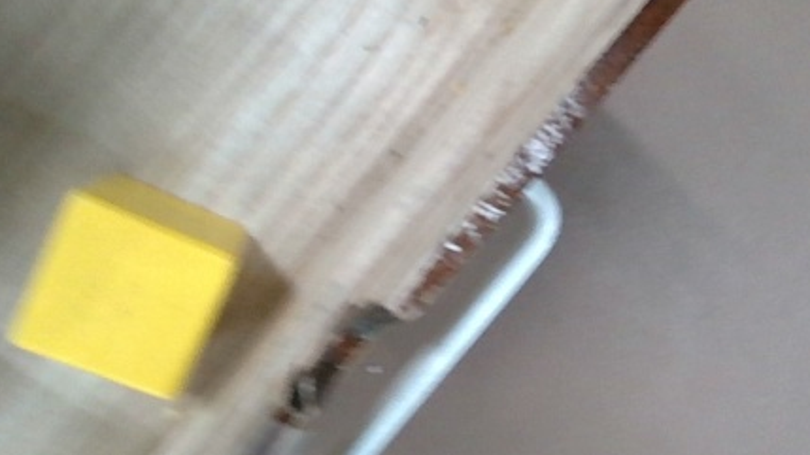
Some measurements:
Could a parallel gripper set to 2 centimetres close around the block? Answer in JSON.
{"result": false}
